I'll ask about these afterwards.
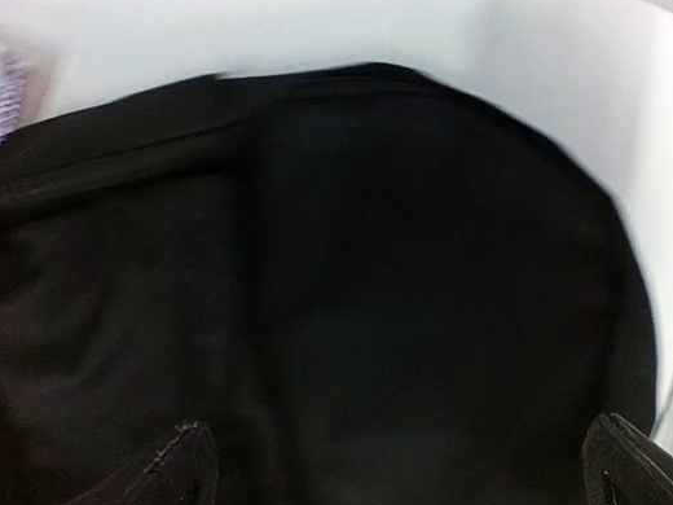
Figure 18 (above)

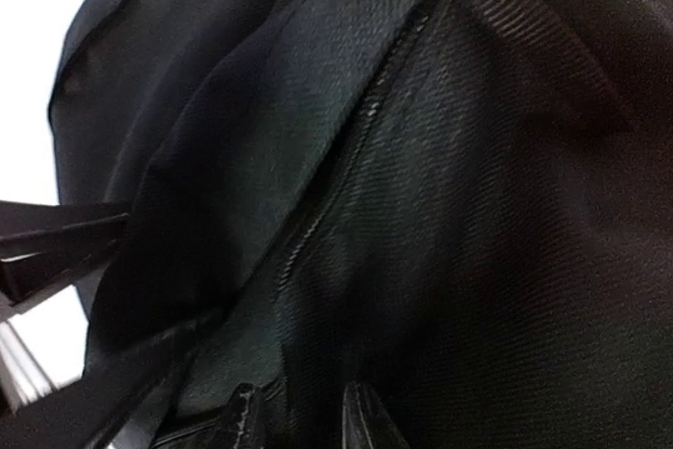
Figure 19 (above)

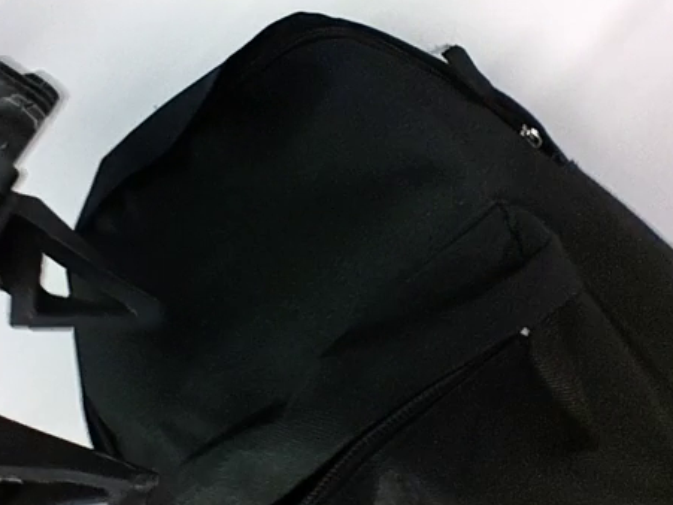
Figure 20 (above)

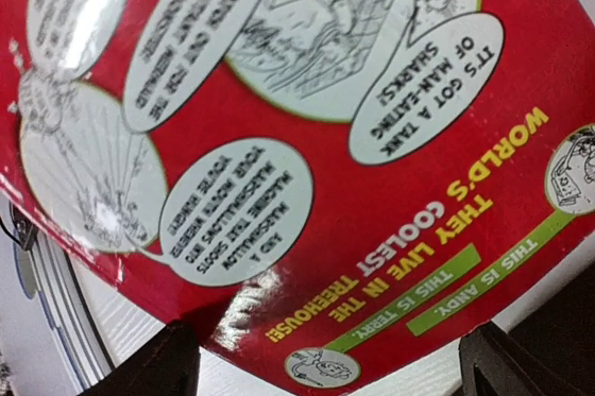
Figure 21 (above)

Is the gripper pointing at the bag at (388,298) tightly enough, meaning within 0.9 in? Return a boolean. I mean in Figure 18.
False
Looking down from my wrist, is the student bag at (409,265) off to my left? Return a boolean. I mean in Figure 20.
False
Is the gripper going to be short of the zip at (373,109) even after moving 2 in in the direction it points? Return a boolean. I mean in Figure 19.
False
